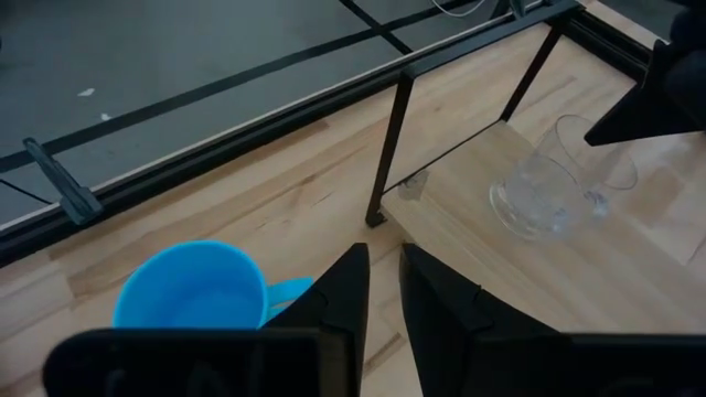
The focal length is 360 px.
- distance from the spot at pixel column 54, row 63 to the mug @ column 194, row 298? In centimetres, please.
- Around 194 cm.
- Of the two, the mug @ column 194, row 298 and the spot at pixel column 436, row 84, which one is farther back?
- The spot at pixel column 436, row 84.
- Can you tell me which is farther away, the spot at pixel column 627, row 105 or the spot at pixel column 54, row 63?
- The spot at pixel column 54, row 63.
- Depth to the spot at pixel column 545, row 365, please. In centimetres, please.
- Around 4 cm.
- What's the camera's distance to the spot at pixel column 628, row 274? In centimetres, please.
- Around 32 cm.
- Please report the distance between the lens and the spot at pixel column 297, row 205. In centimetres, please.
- Around 36 cm.
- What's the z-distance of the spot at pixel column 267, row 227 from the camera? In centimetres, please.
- Around 34 cm.
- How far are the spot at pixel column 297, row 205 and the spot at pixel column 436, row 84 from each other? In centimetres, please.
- Around 28 cm.
